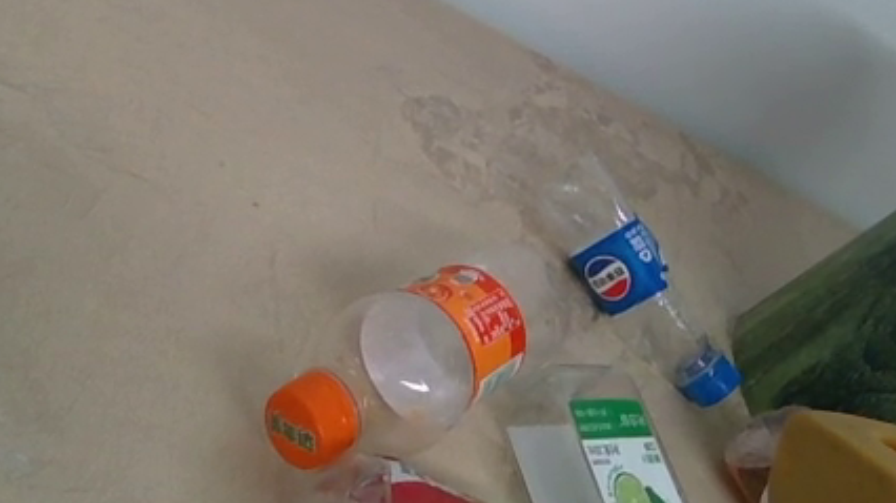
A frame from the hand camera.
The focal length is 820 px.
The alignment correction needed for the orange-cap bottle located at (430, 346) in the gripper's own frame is 0.029 metres right and 0.131 metres down.
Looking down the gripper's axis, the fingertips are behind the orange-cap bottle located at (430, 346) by 0.182 metres.
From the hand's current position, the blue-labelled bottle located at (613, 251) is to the right.
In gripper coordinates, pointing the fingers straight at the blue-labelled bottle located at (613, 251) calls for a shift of 0.146 metres right and 0.180 metres down.
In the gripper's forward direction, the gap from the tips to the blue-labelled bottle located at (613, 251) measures 0.325 metres.
